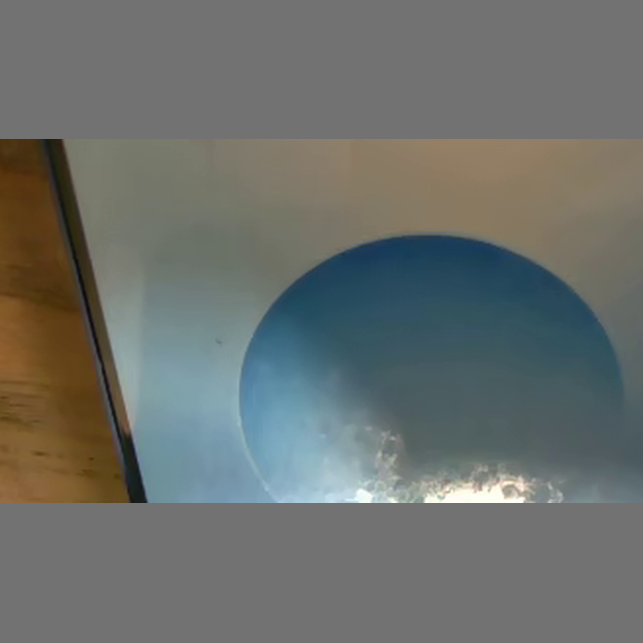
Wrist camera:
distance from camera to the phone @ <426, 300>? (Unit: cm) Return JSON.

{"value_cm": 6.7}

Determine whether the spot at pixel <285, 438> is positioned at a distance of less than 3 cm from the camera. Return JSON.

{"value": false}

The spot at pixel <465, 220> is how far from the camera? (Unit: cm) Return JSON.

{"value_cm": 6.3}

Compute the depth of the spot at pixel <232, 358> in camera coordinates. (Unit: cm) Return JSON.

{"value_cm": 7.4}

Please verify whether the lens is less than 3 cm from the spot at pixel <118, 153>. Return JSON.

{"value": false}

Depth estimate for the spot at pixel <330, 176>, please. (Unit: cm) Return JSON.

{"value_cm": 6.4}

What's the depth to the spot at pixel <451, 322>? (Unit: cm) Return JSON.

{"value_cm": 6.7}

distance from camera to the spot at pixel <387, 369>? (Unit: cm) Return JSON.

{"value_cm": 7.1}

